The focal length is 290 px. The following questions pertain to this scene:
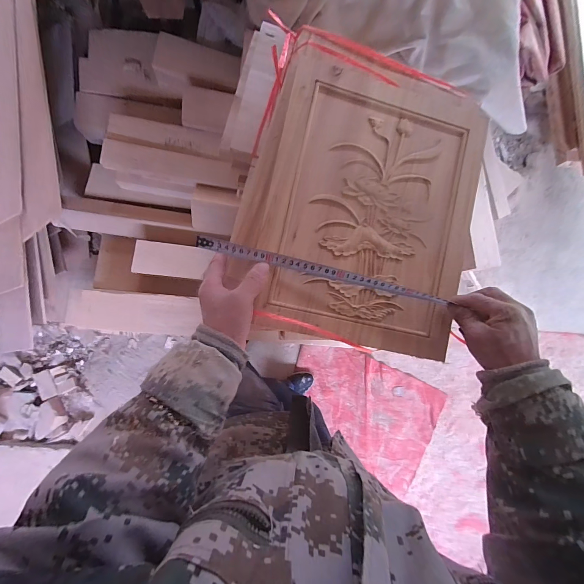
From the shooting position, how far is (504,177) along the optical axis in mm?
1437

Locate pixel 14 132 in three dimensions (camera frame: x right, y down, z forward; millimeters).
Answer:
(-946, -546, 997)

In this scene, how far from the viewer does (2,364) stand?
1.20 meters

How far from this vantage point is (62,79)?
1024mm

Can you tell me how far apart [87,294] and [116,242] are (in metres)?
0.26

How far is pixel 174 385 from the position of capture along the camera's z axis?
307mm

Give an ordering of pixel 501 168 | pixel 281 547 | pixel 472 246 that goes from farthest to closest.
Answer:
pixel 501 168
pixel 472 246
pixel 281 547

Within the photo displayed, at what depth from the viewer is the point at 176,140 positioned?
3.216 feet

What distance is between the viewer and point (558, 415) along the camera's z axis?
0.971ft

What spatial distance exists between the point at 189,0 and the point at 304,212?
1281mm

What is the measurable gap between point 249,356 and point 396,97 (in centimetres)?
111.2

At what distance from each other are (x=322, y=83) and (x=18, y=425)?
1653 millimetres

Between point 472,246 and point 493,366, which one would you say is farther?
point 472,246

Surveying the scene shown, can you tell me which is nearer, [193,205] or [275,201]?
[275,201]

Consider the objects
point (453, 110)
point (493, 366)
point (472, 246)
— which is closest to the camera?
point (493, 366)

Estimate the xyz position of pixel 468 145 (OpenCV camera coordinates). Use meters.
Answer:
(0.270, -0.224, 0.446)

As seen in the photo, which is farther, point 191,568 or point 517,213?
point 517,213

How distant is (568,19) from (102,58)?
181.6cm

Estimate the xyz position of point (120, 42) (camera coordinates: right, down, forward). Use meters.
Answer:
(-0.621, -0.904, 1.058)

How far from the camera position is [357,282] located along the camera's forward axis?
0.41m

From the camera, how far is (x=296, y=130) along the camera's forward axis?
41.0cm

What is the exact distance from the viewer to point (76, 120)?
3.487 ft

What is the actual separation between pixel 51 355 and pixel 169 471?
1.31 metres
